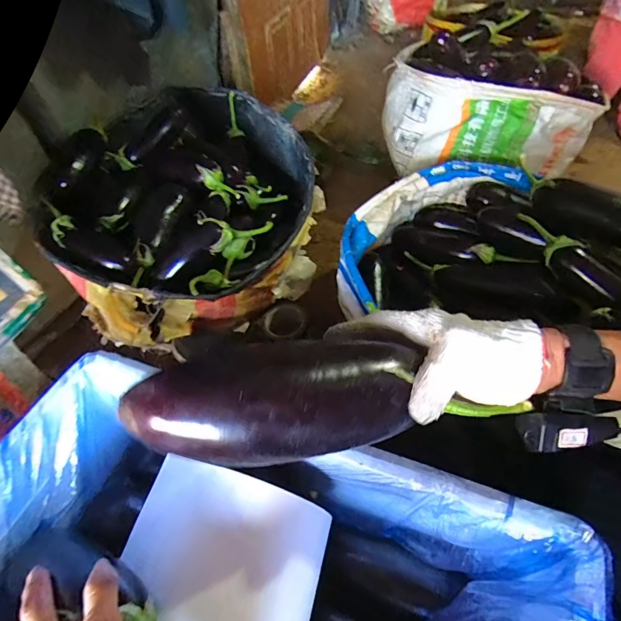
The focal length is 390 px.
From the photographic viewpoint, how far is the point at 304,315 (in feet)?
2.742

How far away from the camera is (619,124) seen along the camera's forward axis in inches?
58.02

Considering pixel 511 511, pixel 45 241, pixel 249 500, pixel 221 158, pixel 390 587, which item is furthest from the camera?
pixel 221 158

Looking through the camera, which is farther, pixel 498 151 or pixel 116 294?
pixel 498 151

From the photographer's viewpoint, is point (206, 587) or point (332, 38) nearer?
point (206, 587)

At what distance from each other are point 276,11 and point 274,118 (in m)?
0.644

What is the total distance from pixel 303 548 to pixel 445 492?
5.37 inches

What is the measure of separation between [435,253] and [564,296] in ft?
0.809

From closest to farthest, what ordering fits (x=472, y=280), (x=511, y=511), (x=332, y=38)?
(x=511, y=511)
(x=472, y=280)
(x=332, y=38)

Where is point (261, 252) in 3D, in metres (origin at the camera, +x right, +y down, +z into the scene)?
(-0.100, -0.119, 0.815)

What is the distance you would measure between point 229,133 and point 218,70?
0.281 m

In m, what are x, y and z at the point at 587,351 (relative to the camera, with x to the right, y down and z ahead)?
(0.206, 0.031, 0.295)

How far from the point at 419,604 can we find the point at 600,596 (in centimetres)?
17.4

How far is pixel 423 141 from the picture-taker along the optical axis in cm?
98.2

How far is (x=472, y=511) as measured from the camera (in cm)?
32.4

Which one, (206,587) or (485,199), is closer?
(206,587)

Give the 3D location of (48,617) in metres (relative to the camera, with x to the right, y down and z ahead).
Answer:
(-0.192, 0.225, 0.289)

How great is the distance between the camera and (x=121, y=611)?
295 millimetres

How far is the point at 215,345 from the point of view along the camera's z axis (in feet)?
2.348

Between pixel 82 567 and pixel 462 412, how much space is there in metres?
0.358

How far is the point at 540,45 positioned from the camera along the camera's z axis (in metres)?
1.307

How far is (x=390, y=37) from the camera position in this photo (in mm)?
1939

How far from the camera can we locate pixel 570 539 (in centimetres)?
29.6
